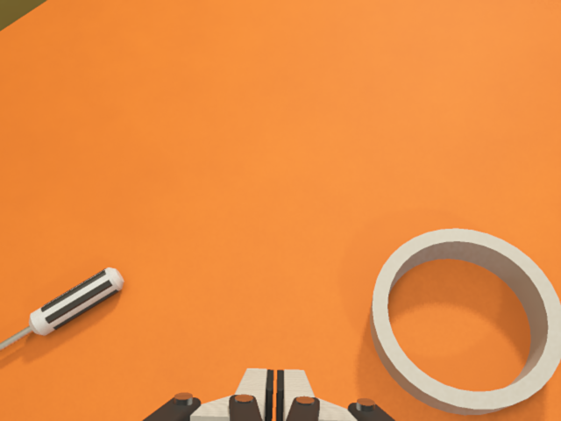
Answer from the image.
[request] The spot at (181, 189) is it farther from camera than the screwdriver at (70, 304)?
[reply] Yep
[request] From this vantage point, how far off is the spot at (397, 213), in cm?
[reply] Approx. 29.5 centimetres
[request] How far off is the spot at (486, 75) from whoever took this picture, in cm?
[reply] Approx. 33.9 centimetres
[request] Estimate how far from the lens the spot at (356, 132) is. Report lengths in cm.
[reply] Approx. 32.8 centimetres
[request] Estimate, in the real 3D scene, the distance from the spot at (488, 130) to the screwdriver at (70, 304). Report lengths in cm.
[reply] Approx. 28.1 centimetres
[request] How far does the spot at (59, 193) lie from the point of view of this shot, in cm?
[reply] Approx. 33.0 centimetres
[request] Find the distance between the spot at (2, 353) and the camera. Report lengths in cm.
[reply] Approx. 27.9 centimetres
